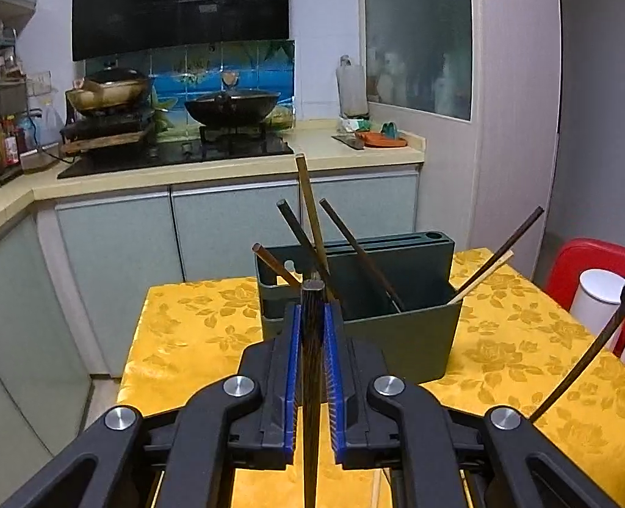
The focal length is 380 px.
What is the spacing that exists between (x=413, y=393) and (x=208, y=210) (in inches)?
39.94

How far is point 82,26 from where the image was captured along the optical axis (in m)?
1.015

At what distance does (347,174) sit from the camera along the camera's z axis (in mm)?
1079

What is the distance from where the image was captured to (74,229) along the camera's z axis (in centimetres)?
94.7

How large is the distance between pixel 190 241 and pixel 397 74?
2.977 feet

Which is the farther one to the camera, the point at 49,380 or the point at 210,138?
the point at 210,138

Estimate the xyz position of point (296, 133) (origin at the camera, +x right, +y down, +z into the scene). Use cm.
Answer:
(-6.3, -47.5, 143.3)

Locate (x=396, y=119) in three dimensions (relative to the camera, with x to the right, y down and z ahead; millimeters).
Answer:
(299, -470, 1249)

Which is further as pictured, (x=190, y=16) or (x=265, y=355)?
(x=190, y=16)

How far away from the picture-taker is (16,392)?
673mm

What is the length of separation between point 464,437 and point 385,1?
4.880 feet

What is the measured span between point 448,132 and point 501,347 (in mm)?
681

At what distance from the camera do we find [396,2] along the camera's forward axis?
1078mm

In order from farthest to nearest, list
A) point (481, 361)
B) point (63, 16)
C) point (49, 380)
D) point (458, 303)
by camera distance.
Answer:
point (63, 16)
point (49, 380)
point (481, 361)
point (458, 303)

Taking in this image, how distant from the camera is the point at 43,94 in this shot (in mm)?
1171

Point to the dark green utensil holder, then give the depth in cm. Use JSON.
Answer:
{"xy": [421, 336], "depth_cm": 38.2}

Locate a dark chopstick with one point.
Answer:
(309, 458)

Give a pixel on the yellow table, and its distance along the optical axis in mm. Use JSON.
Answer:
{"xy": [198, 323], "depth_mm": 535}

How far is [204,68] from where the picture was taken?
1.333 metres

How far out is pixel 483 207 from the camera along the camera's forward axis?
916 millimetres
